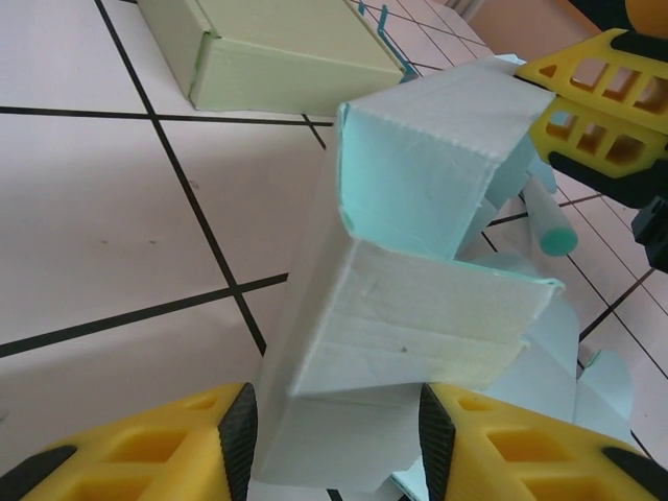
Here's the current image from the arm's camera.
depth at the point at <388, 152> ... 90 mm.
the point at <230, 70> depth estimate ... 213 mm.
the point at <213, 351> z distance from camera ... 149 mm.
